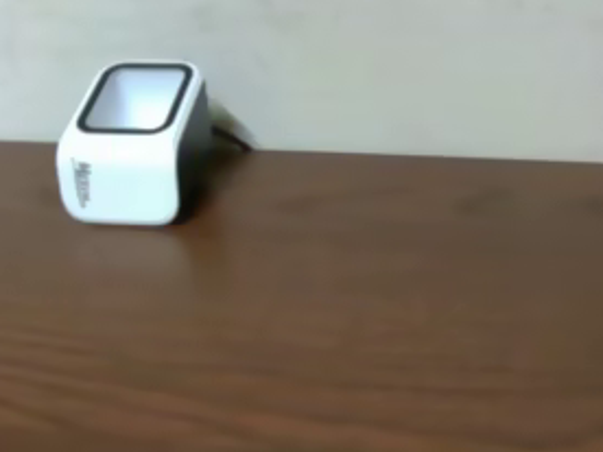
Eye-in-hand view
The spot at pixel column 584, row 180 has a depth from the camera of 21.0 inches.
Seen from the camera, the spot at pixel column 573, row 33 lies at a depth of 20.5 inches.
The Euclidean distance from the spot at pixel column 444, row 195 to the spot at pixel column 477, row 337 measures 6.8 inches.
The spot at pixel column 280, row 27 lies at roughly 22.3 inches from the camera.
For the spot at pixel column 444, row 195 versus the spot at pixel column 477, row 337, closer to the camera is the spot at pixel column 477, row 337.
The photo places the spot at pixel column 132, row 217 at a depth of 19.7 inches.
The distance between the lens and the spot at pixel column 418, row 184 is 21.3 inches.
